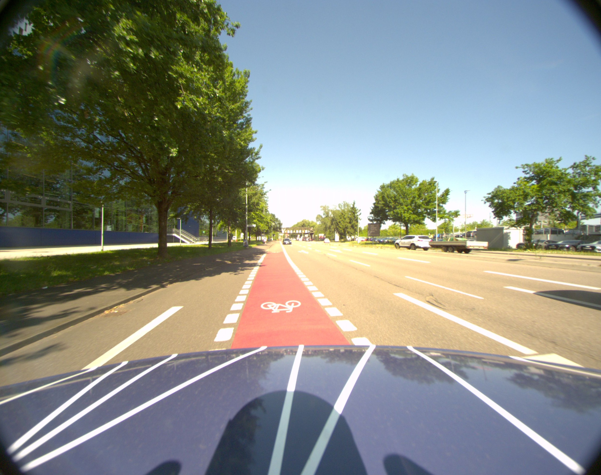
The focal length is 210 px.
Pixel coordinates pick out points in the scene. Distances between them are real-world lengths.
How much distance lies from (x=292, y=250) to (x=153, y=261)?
1502 cm

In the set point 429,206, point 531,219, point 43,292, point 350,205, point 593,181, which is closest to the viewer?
point 43,292

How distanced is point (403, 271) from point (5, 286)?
47.8 ft

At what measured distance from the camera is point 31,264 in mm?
10596

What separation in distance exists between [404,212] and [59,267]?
40.1 m

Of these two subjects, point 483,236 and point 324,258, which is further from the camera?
point 483,236

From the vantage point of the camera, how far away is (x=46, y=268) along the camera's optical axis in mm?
9938

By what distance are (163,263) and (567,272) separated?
659 inches

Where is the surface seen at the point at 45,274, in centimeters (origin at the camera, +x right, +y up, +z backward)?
(-1073, -146, -885)

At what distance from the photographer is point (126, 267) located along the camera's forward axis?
36.5 ft

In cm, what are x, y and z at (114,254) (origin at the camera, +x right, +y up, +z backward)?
(-1442, -112, -1628)

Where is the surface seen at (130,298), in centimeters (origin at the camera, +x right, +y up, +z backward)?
(-480, -163, -591)

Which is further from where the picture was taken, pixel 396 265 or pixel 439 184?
pixel 439 184

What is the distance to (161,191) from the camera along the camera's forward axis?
44.4 ft

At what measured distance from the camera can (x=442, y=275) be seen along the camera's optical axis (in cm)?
851

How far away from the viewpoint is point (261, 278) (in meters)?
8.87

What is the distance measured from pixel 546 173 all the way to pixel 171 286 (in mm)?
30640

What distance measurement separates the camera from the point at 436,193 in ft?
121

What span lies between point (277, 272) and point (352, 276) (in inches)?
140

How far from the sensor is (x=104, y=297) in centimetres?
598

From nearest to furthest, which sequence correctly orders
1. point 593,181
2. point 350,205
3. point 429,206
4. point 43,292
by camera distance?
point 43,292, point 593,181, point 429,206, point 350,205

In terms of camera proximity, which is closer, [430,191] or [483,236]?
[483,236]

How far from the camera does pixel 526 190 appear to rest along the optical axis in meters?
20.1
